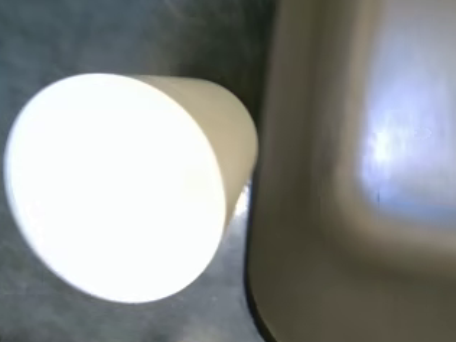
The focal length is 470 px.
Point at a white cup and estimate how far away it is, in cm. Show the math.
Location: (132, 150)
Edge pixels: (123, 300), (134, 77)
Apparent size = √((134 − 123)² + (300 − 77)²) = 223 px
Physical size ≈ 7.0 cm
Depth = focal length × physical size / apparent size = 470 × 7.0 / 223 = 14.8 cm
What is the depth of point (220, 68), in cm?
21.5
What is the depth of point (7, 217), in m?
0.278
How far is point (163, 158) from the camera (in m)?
0.135
